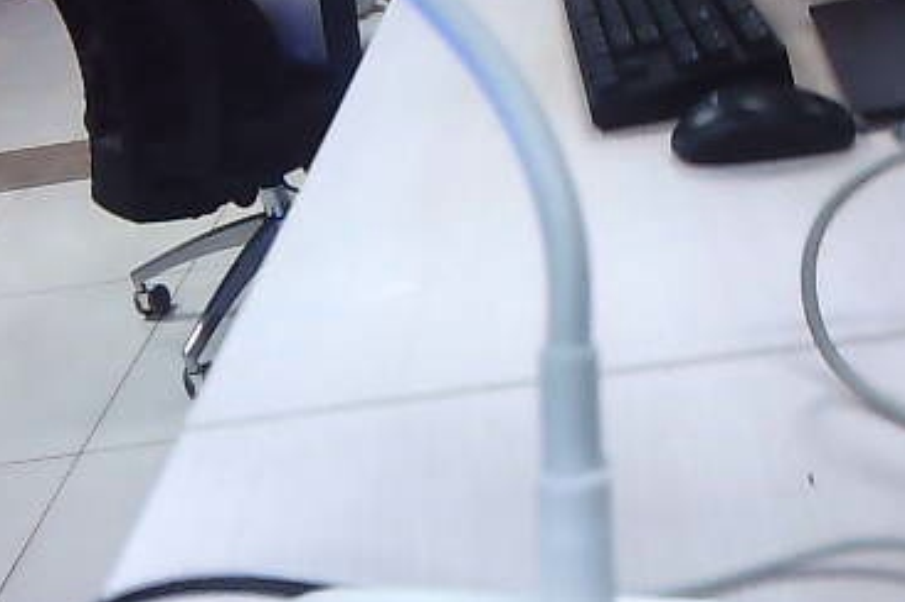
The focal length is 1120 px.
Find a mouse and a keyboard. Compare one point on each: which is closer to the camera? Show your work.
Mouse: at (745, 122), depth ≈ 67.4 cm
Keyboard: at (664, 23), depth ≈ 82.3 cm
Comparison: 67.4 < 82.3
Closer: mouse
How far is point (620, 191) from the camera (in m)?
0.680
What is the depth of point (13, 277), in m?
2.256
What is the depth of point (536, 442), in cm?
47.8
